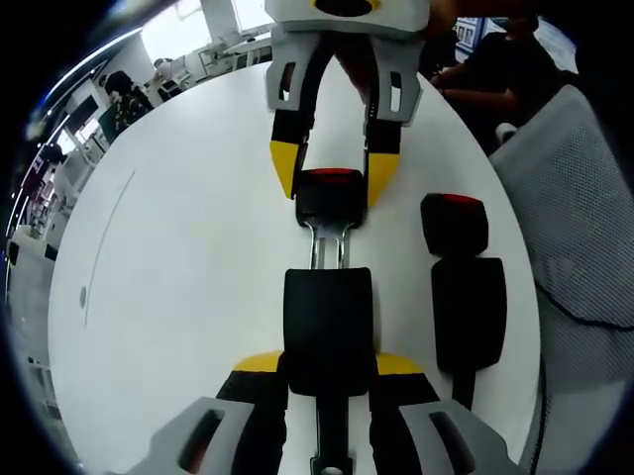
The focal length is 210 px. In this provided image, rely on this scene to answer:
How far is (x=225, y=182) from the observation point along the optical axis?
0.623ft

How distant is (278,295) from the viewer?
0.467ft

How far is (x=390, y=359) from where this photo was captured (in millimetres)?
90

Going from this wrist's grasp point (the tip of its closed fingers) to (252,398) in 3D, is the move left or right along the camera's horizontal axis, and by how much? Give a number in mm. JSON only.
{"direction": "left", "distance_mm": 30}

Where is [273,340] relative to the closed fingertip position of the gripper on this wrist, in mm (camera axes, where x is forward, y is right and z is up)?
(15, -39, -1)

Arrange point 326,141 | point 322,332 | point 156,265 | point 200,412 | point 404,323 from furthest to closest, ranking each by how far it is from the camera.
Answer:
point 326,141, point 156,265, point 404,323, point 322,332, point 200,412

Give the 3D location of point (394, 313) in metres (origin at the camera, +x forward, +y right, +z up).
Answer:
(0.132, 0.046, -0.041)

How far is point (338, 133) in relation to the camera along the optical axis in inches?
8.14

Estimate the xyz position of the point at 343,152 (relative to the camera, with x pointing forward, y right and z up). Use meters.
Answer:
(0.192, 0.016, 0.100)

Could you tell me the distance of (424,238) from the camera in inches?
5.95

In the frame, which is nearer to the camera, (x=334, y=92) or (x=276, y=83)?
(x=276, y=83)

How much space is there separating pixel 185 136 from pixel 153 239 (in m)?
0.203

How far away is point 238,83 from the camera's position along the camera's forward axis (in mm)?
332

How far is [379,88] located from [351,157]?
9.2cm

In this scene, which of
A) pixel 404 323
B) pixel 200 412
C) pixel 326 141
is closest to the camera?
pixel 200 412

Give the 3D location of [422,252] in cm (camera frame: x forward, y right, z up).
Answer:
(14.7, 7.2, 0.0)

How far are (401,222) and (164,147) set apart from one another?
0.388 meters

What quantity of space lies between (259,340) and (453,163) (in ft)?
0.812

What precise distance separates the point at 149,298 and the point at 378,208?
231 mm

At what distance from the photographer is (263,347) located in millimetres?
129

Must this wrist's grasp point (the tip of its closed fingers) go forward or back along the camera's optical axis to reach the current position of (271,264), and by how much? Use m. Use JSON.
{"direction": "forward", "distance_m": 0.036}

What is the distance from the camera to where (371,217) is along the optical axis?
0.161 m

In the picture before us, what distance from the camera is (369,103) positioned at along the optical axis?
112mm

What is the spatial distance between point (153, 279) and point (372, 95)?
24.4cm

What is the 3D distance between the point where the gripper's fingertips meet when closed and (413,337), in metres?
0.055

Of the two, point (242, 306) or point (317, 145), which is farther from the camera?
point (317, 145)

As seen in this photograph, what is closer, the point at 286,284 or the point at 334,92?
the point at 286,284
